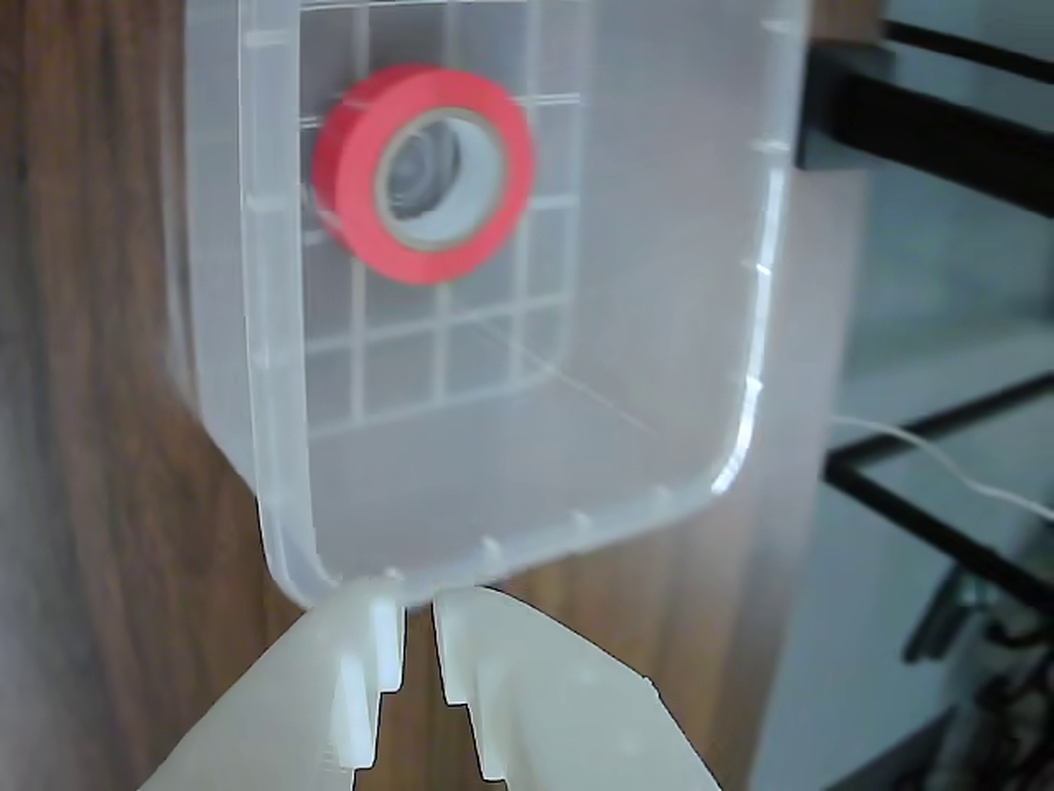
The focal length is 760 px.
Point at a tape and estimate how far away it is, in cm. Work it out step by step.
Pixel: (422, 168)
Opposite edges: (388, 275), (455, 72)
Size in pixels = √((455 − 388)² + (275 − 72)²) = 214 px
True size ≈ 6.5 cm
Distance = focal length × true size ÷ size in pixels = 760 × 6.5 ÷ 214 = 23.1 cm
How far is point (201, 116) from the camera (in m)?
0.20
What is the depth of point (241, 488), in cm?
25.7
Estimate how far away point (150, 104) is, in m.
0.19
